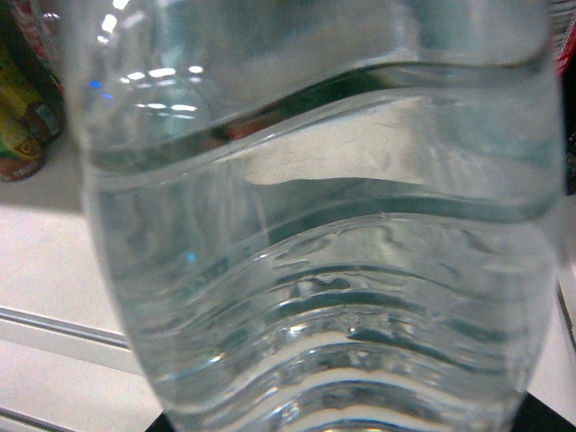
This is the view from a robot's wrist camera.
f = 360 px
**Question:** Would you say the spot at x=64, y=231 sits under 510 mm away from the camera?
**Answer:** yep

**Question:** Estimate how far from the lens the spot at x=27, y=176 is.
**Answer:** 413 mm

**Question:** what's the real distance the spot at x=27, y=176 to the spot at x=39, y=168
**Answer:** 15 mm

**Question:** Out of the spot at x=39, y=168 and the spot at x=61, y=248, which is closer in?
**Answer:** the spot at x=61, y=248

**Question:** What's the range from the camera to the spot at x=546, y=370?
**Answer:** 221 mm

